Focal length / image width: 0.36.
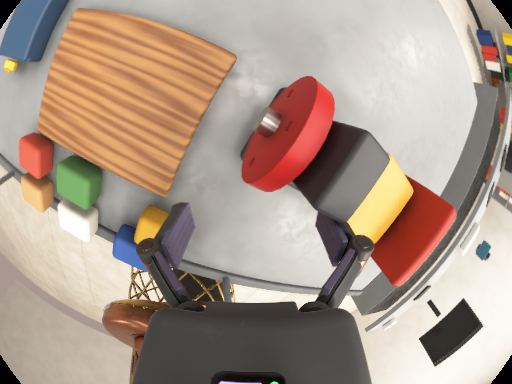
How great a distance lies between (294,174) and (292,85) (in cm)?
7.9

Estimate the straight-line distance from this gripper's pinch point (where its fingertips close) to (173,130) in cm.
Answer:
15.5

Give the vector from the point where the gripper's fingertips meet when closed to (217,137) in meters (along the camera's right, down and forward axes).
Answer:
(-0.052, -0.091, 0.104)

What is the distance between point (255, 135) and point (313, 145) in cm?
7.8

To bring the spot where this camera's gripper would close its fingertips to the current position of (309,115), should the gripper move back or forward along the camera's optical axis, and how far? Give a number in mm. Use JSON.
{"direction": "back", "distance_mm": 53}

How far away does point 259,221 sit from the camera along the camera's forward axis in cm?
31.8

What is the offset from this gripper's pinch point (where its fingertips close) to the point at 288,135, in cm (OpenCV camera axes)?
(1.9, -4.7, -4.1)

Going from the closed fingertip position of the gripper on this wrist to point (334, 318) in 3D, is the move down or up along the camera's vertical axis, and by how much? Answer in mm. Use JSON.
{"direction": "down", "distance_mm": 22}

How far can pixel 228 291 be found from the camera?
0.330 metres

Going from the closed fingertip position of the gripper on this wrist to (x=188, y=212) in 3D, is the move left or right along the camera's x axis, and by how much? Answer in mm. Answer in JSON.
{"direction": "left", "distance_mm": 48}

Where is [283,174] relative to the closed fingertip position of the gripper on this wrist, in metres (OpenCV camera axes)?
(0.016, -0.026, -0.038)

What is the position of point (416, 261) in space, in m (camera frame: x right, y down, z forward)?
(0.167, 0.072, 0.128)

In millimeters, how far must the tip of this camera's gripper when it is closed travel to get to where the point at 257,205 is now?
167

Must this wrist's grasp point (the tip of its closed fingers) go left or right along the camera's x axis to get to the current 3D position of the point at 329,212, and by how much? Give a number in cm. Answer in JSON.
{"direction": "right", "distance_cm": 4.0}

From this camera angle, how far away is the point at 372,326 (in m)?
1.131

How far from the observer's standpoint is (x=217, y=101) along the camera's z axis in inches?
8.51

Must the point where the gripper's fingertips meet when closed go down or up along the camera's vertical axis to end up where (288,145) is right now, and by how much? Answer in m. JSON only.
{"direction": "up", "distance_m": 0.040}

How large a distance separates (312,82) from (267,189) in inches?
2.91

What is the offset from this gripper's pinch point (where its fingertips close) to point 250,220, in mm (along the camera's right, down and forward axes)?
(-8, 33, 179)

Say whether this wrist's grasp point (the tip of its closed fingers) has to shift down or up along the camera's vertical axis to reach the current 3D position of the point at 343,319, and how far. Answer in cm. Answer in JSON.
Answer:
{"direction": "down", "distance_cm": 2.3}
